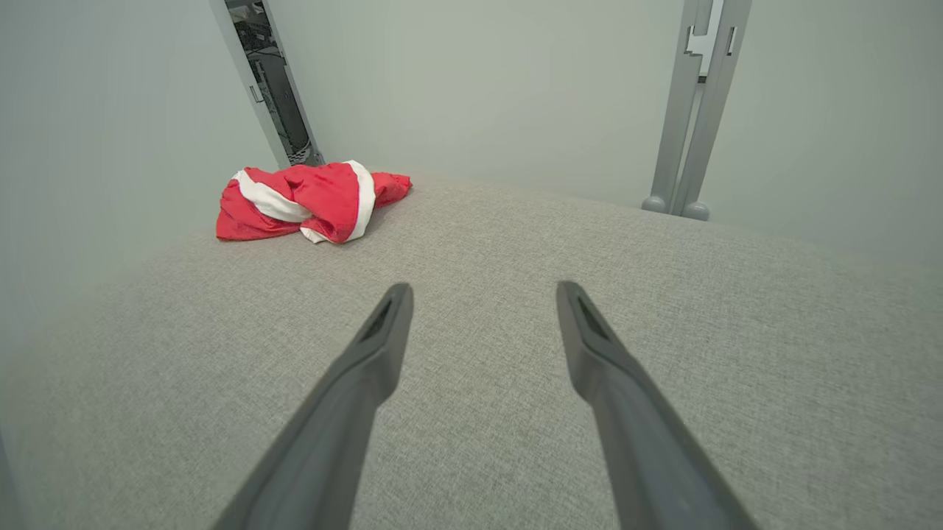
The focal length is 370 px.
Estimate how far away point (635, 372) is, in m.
0.076
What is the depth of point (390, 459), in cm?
19.1
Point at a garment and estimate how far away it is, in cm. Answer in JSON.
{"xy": [319, 201], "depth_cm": 36.3}
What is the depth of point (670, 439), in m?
0.062
